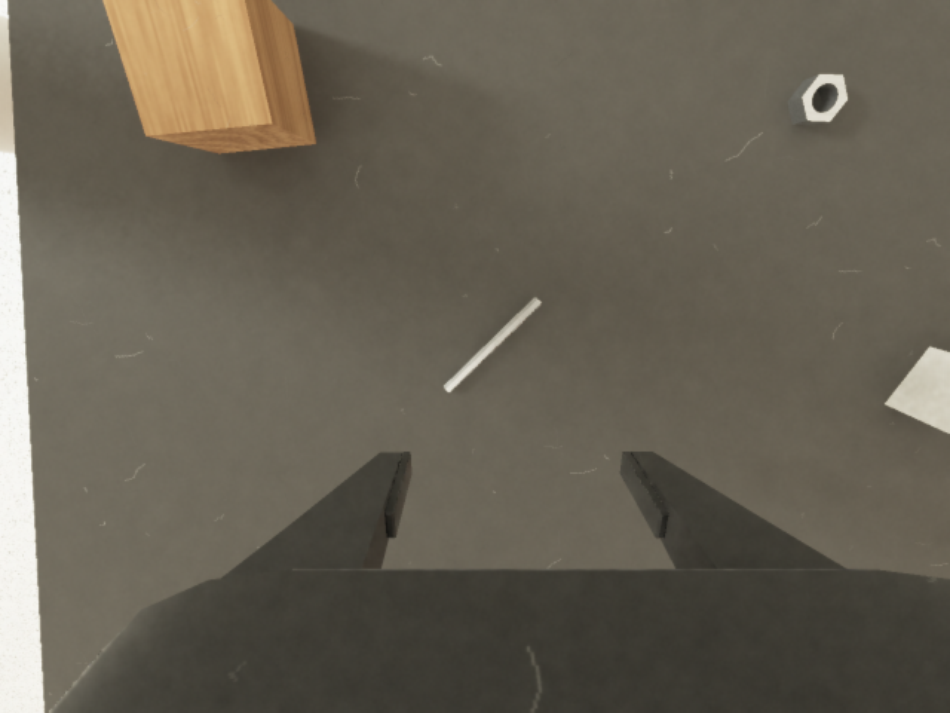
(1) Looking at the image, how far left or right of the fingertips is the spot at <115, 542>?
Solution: 0.178 m left.
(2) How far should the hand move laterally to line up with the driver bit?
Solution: 0.003 m left or so.
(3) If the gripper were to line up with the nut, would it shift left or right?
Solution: Right, no doubt.
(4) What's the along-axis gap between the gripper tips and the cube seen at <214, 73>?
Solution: 0.030 m ahead.
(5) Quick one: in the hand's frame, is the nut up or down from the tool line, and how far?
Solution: I'd say 0.095 m up.
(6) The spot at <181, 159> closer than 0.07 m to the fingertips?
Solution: no
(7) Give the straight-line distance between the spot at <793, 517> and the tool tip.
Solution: 0.172 m away.
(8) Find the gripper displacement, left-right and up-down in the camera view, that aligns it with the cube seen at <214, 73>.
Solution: 0.076 m left and 0.093 m up in the tool frame.
